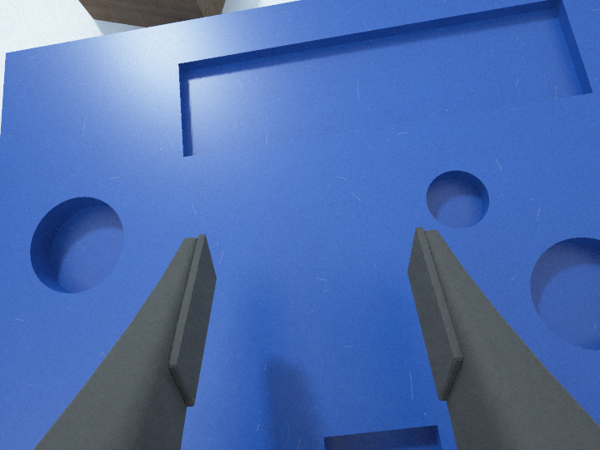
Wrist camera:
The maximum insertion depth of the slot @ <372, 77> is 0.4 cm.
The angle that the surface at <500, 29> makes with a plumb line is 90 deg.
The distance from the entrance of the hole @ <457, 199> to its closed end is 0.6 cm.
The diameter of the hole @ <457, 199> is 1.7 cm.
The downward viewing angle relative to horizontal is 74 deg.
